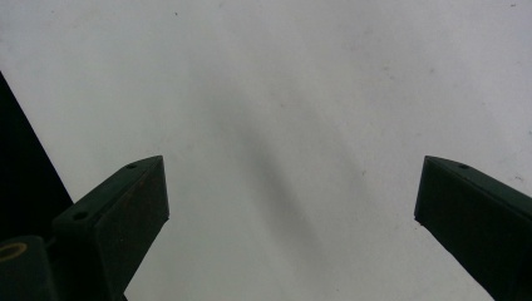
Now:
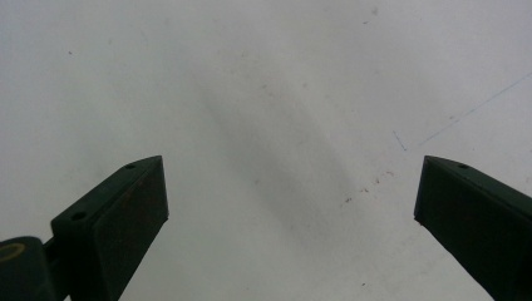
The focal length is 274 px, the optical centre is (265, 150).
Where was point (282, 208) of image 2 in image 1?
[388, 205]
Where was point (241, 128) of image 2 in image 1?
[354, 112]
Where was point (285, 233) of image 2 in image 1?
[388, 234]
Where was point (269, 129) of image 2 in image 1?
[385, 116]
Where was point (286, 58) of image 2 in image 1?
[415, 39]
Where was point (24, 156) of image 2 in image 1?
[113, 119]
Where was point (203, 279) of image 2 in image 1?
[289, 273]
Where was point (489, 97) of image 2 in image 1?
out of view
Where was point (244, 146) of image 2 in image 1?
[354, 131]
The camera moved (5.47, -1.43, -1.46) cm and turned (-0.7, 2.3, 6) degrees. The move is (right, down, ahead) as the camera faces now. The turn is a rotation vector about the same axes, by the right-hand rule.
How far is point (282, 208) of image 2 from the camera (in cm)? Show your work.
Same point in image 1: (388, 205)
Lens distortion: small
With the camera's turn undone = (388, 205) rotated by (0.7, -2.3, -6) degrees = (380, 188)
Disparity in x = 380 − 282 = 98 px
Pixels from centre = 380 − 265 = 115 px
Depth = (focal length × move right − pixels from centre × move ahead) ÷ disparity = (274 × 5.47 − 115 × (-1.46)) ÷ 98 = (1498.78 − (-167.9)) ÷ 98 = 1666.68 ÷ 98 = 17.0 cm
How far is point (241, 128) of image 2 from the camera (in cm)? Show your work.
Same point in image 1: (354, 112)
Lens distortion: small
With the camera's turn undone = (354, 112) rotated by (0.7, -2.3, -6) degrees = (338, 101)
Disparity in x = 338 − 241 = 97 px
Pixels from centre = 338 − 265 = 73 px
Depth = (focal length × move right − pixels from centre × move ahead) ÷ disparity = (274 × 5.47 − 73 × (-1.46)) ÷ 97 = (1498.78 − (-106.58)) ÷ 97 = 1605.36 ÷ 97 = 16.6 cm
